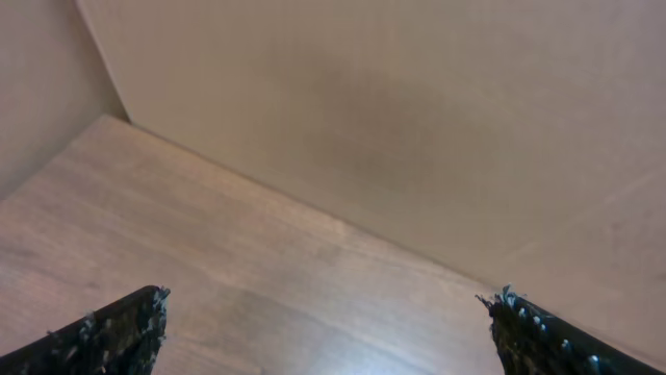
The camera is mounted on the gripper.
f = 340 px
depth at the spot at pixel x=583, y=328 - 55 cm
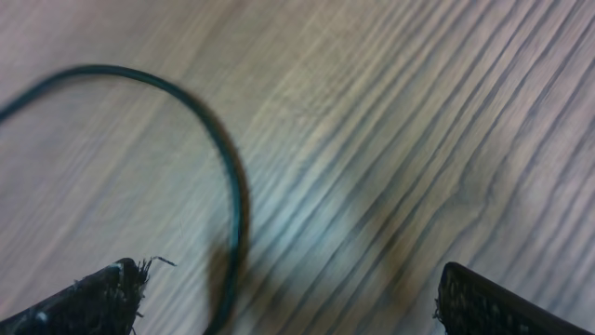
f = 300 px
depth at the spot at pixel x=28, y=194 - 16 cm
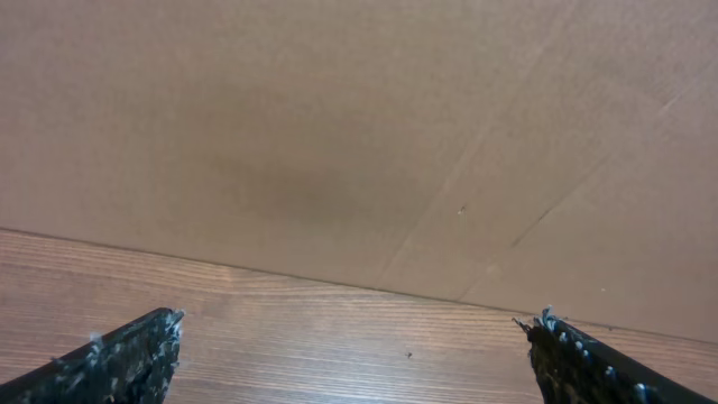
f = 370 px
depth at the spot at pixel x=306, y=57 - 30 cm
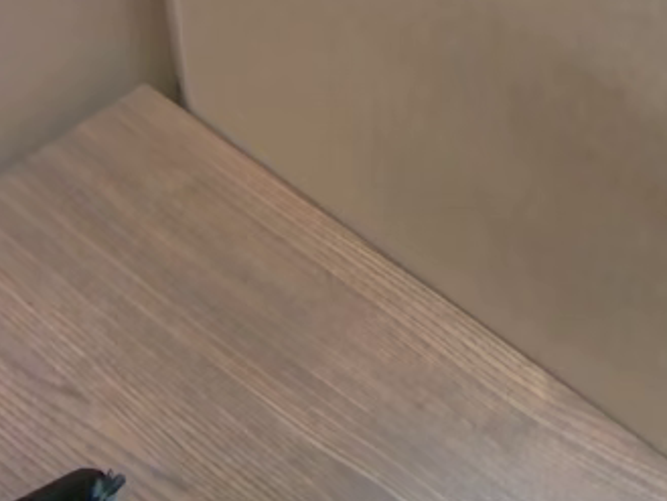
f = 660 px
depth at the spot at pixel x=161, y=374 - 55 cm
